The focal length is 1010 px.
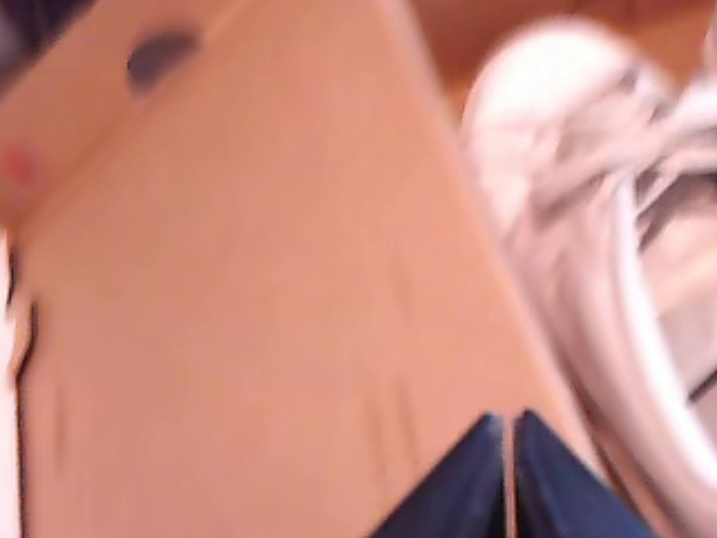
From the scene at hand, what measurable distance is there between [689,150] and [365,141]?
0.098 m

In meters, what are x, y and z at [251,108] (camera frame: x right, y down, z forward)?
(-0.038, -0.058, 0.370)

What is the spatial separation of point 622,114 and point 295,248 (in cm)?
12.7

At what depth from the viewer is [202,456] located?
1.017ft

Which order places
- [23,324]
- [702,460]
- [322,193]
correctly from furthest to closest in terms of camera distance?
[23,324] → [322,193] → [702,460]

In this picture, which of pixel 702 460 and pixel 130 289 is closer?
pixel 702 460

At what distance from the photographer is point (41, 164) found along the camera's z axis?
1.490 feet

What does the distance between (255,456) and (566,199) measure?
0.121 m

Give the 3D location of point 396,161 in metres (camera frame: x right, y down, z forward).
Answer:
(0.011, -0.032, 0.298)

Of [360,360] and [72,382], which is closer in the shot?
[360,360]

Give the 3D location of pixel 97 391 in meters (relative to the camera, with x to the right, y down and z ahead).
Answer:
(-0.089, 0.042, 0.366)

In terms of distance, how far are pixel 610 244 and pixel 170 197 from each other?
6.95 inches

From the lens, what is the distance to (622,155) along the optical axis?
11.44 inches

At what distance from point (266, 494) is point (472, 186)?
0.332 feet

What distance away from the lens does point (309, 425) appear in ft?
0.924

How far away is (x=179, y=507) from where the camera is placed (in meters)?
0.309

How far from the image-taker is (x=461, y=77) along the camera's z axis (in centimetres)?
45.8

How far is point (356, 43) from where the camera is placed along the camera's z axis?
1.106 ft

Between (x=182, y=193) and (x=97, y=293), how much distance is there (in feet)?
0.168

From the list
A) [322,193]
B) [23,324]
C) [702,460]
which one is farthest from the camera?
[23,324]

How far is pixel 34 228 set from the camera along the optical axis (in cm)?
45.3

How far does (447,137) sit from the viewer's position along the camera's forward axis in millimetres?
290

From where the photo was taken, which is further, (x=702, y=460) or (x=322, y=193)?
(x=322, y=193)
